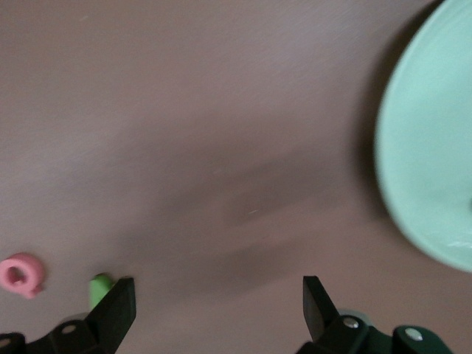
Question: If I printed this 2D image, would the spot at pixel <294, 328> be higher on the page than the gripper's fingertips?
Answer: No.

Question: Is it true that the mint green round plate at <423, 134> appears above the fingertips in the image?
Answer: Yes.

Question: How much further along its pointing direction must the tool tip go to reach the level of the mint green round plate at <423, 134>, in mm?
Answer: Looks like 36 mm.

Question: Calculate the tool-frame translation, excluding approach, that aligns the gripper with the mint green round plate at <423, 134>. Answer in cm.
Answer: Go 13.6 cm to the right and 8.5 cm up.

